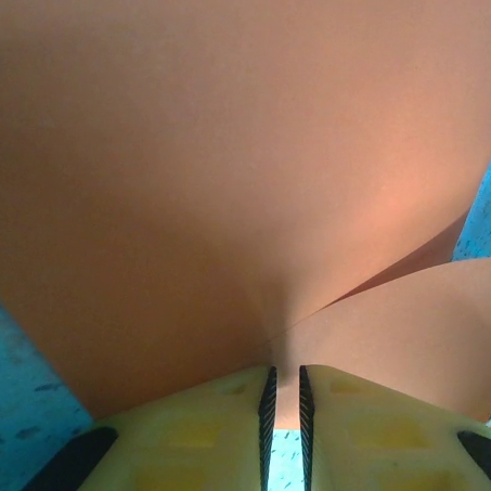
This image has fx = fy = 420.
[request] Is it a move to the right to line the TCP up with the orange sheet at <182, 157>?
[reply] no
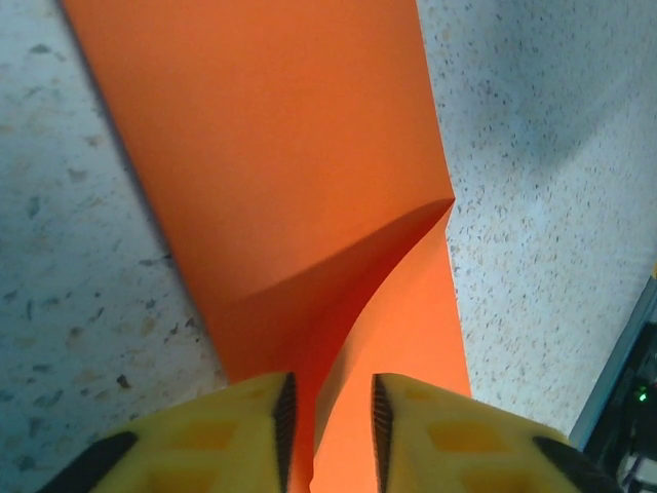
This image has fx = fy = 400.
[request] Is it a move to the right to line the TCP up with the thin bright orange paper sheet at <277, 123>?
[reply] no
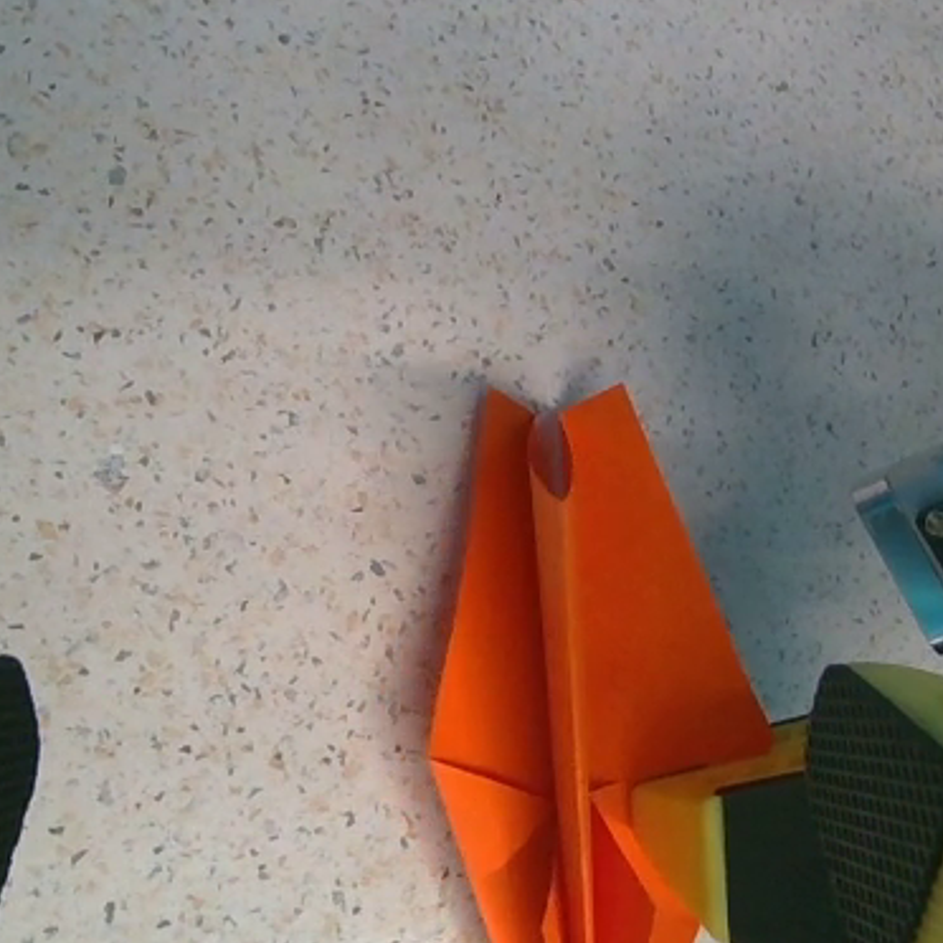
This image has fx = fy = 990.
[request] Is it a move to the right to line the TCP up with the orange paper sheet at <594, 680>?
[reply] yes
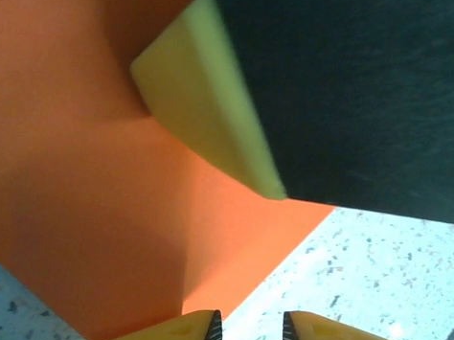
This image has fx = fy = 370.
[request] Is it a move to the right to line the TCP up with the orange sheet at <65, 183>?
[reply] no
